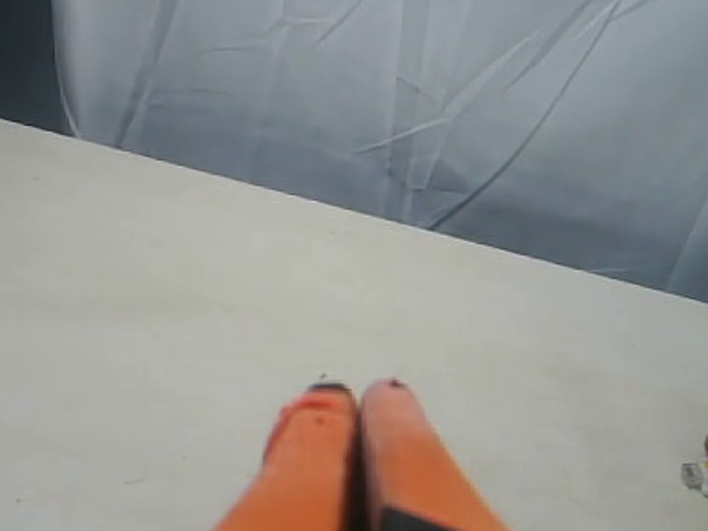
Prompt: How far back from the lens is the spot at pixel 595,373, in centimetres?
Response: 59.3 cm

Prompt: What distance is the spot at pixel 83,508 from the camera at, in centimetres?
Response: 36.7 cm

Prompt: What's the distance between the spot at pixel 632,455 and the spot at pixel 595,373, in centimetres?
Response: 8.0 cm

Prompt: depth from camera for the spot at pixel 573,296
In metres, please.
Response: 0.688 m

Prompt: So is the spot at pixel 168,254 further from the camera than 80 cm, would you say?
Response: nope

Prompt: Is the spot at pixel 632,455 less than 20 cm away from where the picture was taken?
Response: nope

